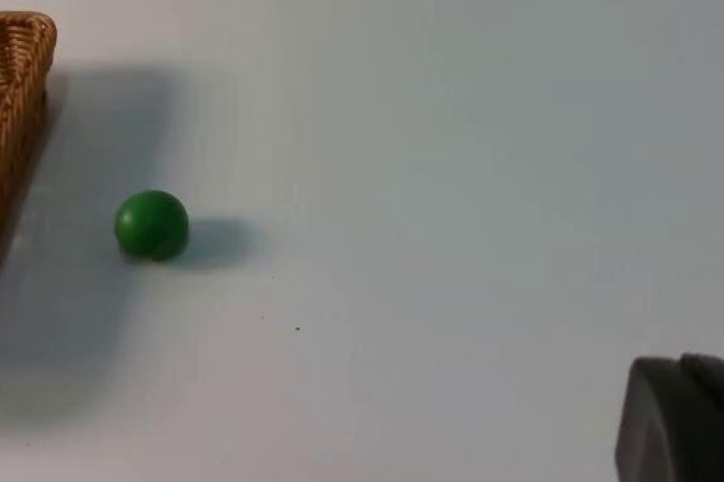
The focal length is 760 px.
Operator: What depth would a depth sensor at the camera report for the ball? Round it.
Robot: ~18 inches.
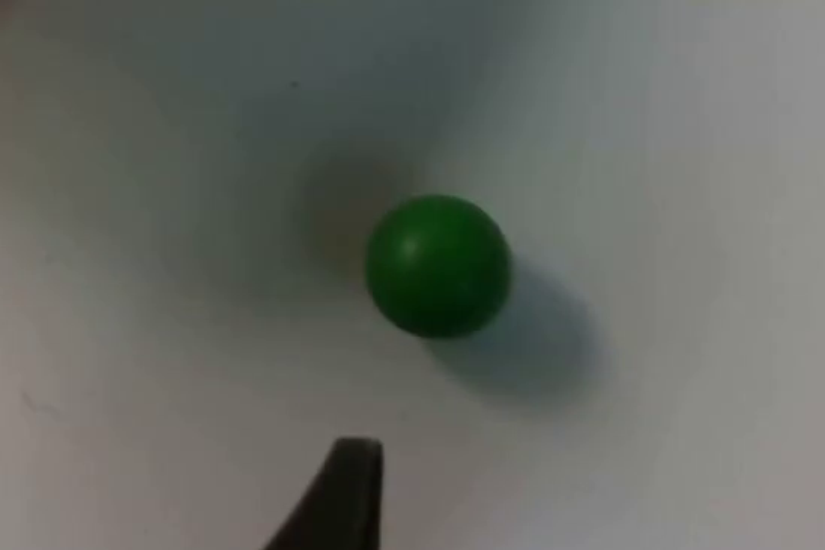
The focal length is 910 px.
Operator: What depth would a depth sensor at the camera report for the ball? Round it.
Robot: ~10 inches.
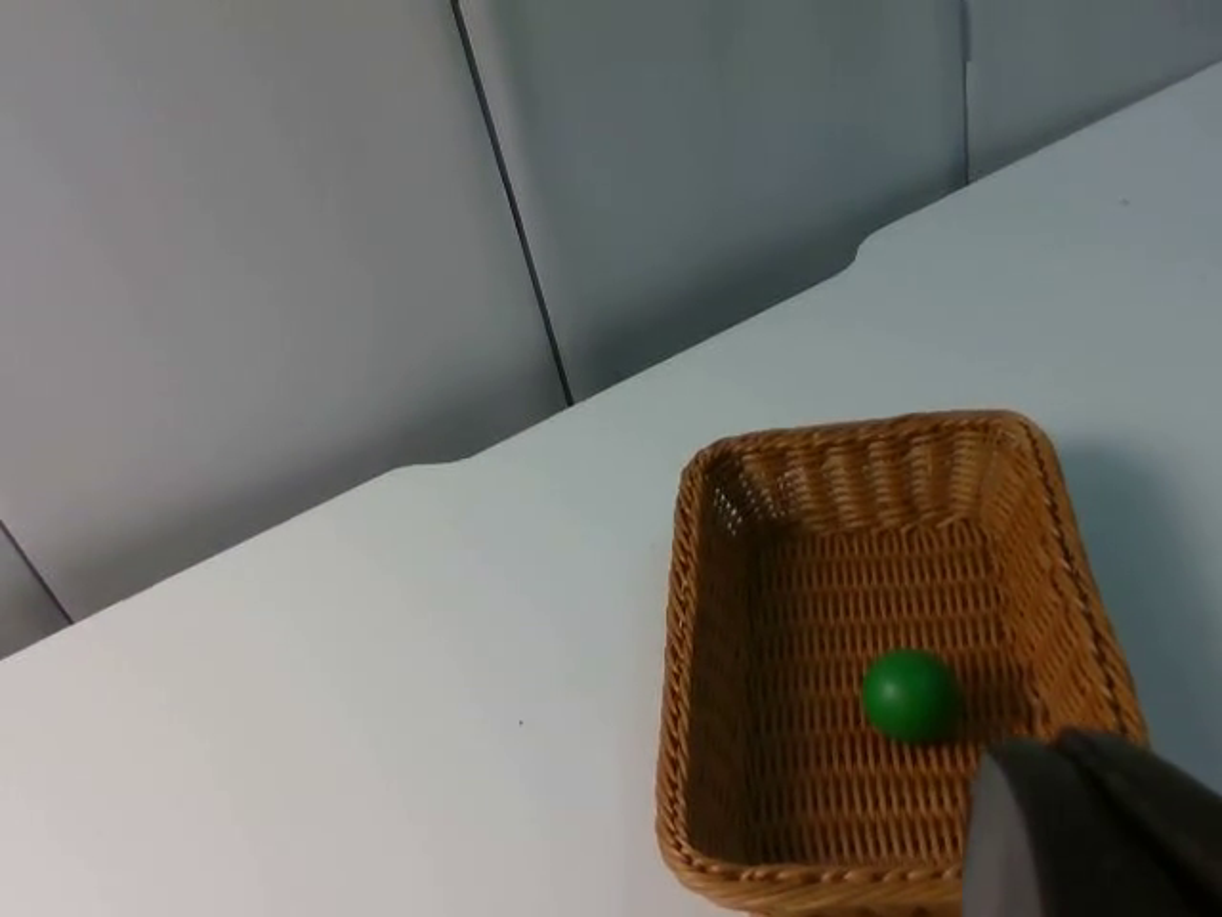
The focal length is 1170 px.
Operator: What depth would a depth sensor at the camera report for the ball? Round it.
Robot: ~21 inches.
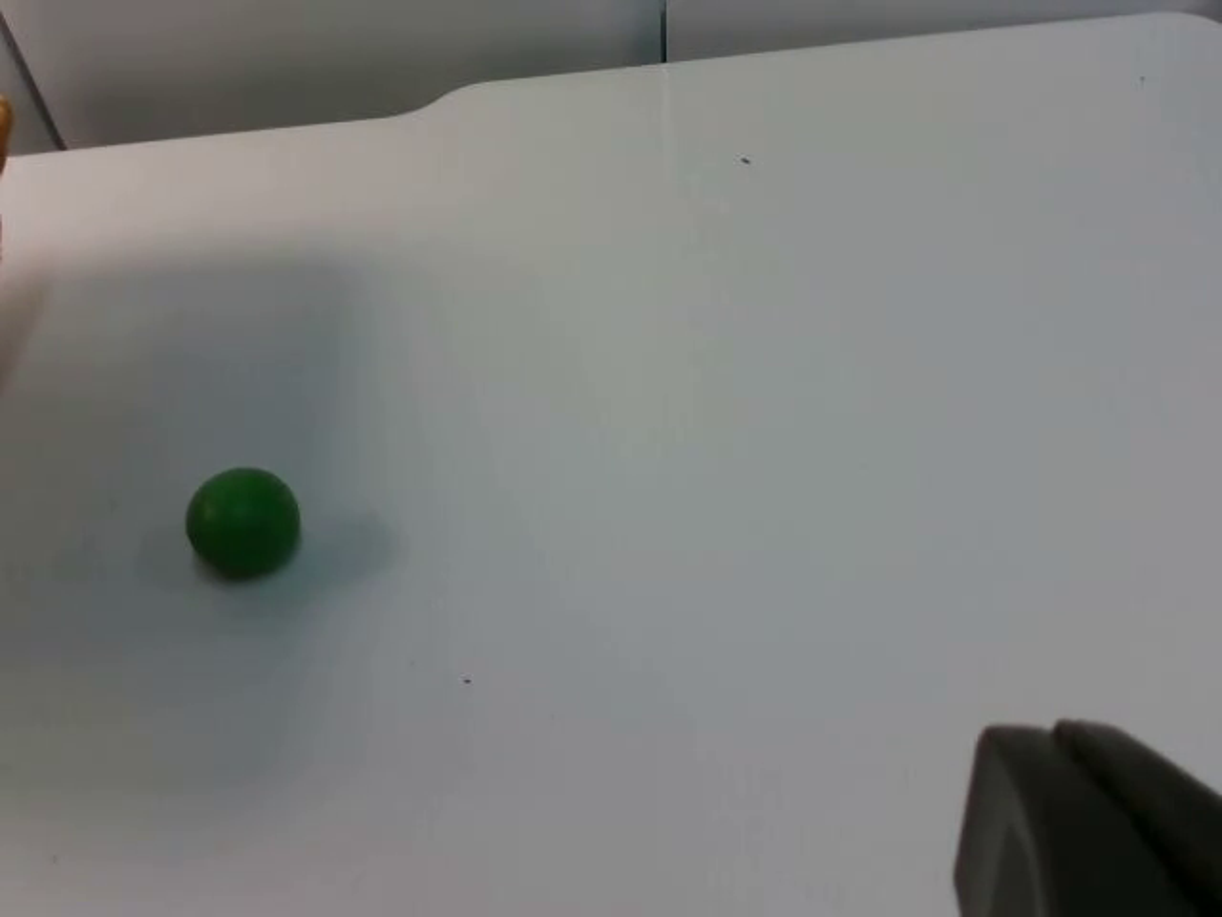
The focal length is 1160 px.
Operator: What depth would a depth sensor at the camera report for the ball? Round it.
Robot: ~18 inches.
